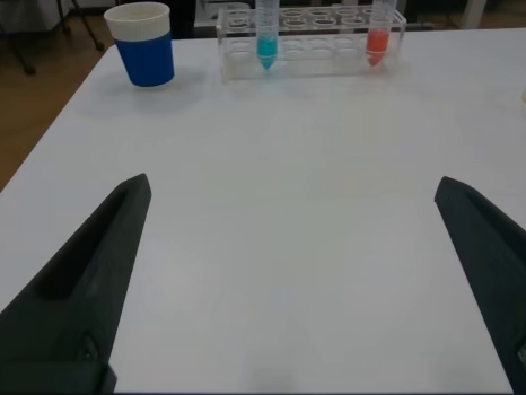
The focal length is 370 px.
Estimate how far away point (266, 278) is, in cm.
26.7
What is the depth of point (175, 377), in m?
0.218
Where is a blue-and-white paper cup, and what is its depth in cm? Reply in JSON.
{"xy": [141, 51], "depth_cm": 43.8}
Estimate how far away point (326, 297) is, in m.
0.254
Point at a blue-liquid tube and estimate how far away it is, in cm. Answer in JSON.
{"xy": [269, 50], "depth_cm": 47.3}
